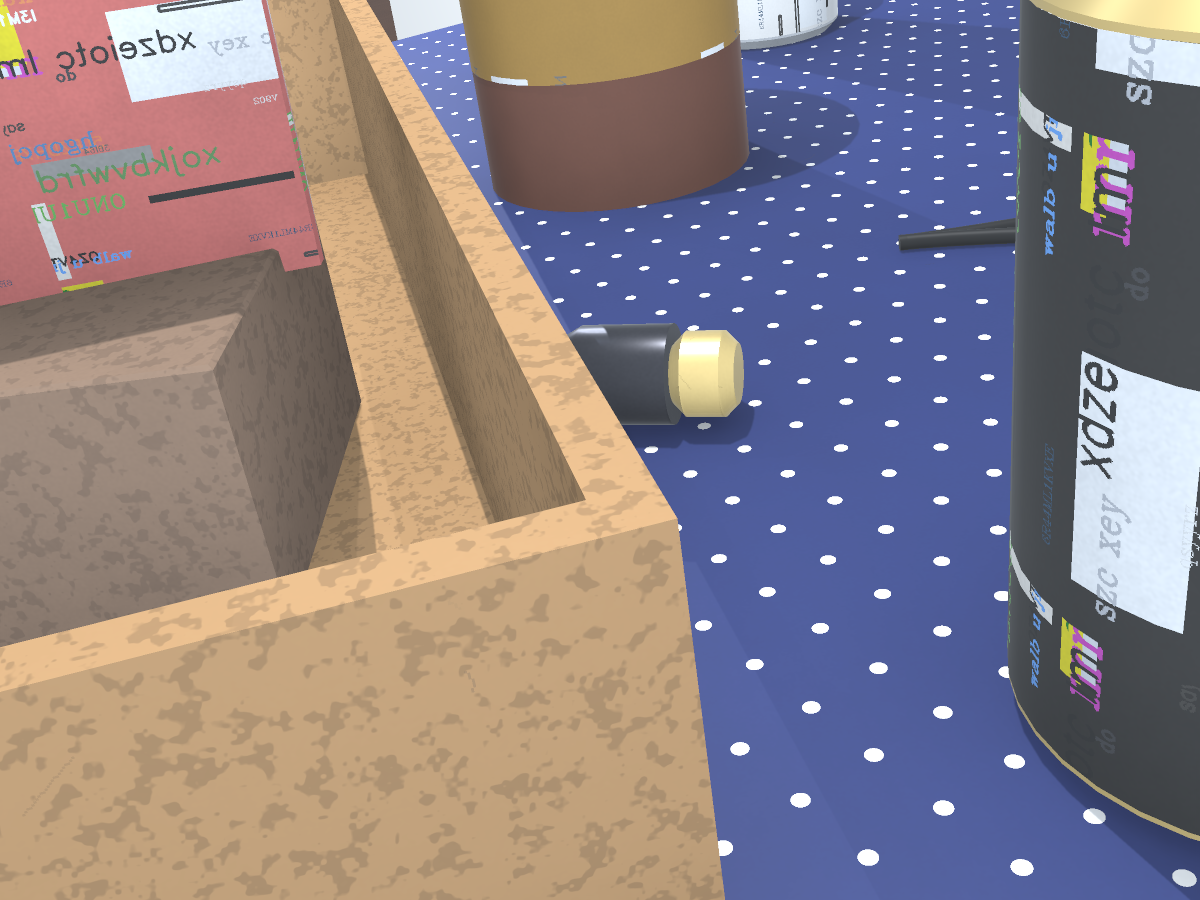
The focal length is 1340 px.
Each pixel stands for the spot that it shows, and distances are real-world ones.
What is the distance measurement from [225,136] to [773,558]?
0.127m

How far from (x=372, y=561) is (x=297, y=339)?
0.153 m

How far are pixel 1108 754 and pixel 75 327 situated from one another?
18.3 centimetres

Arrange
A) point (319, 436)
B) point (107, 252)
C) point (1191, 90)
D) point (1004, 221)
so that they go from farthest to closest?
1. point (1004, 221)
2. point (319, 436)
3. point (107, 252)
4. point (1191, 90)

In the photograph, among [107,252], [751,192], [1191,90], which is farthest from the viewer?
[751,192]

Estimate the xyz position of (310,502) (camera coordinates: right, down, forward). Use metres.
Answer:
(-0.057, 0.010, 0.264)

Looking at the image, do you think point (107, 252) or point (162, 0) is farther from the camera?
point (107, 252)

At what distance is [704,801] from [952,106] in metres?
0.375

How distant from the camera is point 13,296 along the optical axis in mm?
254

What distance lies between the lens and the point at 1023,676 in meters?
0.193

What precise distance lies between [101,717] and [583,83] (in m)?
0.314

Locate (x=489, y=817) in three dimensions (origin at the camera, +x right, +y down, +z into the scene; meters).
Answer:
(-0.011, 0.037, 0.135)

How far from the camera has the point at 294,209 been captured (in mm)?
258

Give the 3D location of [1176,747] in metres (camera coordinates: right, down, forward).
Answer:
(0.072, 0.037, 0.168)

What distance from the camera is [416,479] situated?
0.283 m

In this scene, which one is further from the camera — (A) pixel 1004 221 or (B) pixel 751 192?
(B) pixel 751 192

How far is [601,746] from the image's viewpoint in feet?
0.441

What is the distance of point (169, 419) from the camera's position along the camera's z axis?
221 millimetres

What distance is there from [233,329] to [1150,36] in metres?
0.154

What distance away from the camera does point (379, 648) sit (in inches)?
4.82

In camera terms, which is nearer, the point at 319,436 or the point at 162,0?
the point at 162,0

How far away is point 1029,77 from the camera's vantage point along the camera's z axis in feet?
0.508

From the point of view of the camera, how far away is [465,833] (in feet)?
0.443
